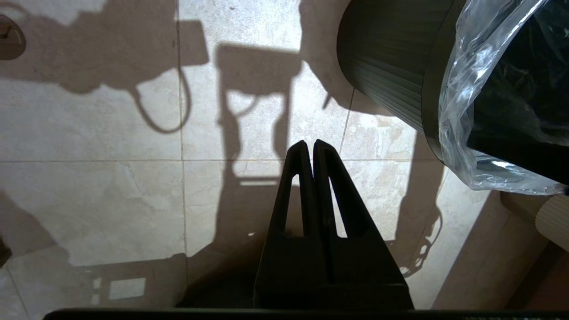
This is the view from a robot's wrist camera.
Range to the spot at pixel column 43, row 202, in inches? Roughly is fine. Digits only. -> 20
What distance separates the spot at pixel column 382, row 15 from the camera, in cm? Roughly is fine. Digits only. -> 36
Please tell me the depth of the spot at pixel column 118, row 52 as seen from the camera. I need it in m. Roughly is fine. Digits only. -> 0.43
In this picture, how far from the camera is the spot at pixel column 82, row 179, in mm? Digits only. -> 495
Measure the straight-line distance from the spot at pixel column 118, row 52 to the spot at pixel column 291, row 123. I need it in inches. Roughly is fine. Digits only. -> 12
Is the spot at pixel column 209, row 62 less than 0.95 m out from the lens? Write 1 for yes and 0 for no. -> 1
